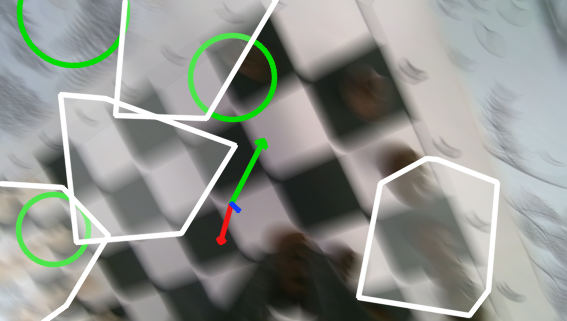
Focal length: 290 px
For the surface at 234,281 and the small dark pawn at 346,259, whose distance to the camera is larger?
My answer is the surface at 234,281.
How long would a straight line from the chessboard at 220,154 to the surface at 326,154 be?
Estimated: 5.7 centimetres.
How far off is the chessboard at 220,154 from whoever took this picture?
It's roughly 15.7 centimetres from the lens.
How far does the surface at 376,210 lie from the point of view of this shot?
Depth: 14.1 centimetres.
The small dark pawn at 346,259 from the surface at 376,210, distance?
About 2.9 centimetres.
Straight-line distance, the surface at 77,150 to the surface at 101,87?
Around 4.8 centimetres.
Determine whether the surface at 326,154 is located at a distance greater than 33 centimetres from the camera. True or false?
false
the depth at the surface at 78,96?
Around 17.5 centimetres.
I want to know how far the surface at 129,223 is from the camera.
Looks like 18.7 centimetres.
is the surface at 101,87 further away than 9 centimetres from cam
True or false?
true
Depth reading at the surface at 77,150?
It's 18.5 centimetres away.
